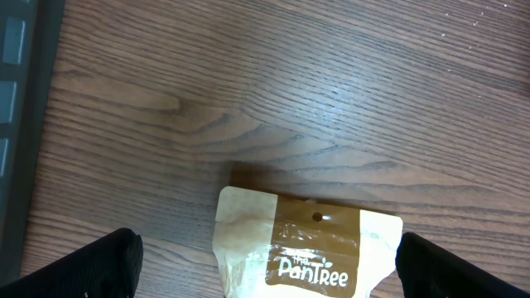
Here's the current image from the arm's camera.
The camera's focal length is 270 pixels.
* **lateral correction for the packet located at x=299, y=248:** Right.
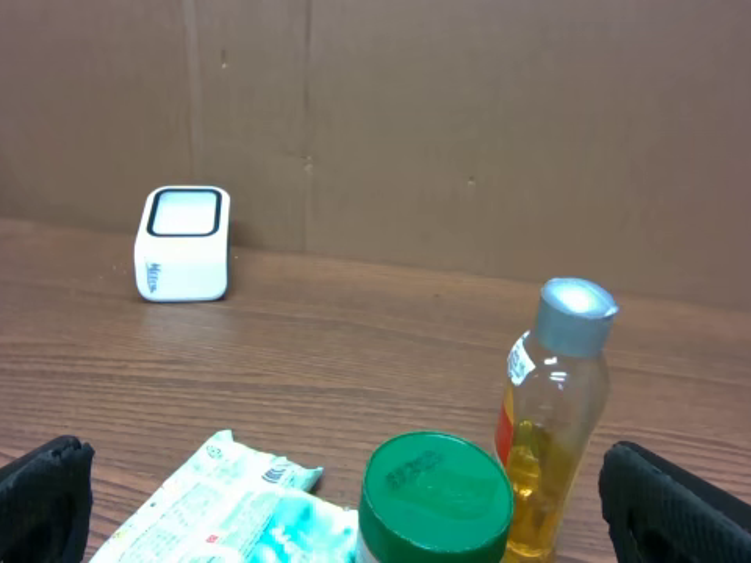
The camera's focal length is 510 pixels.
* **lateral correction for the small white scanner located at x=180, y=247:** Left.
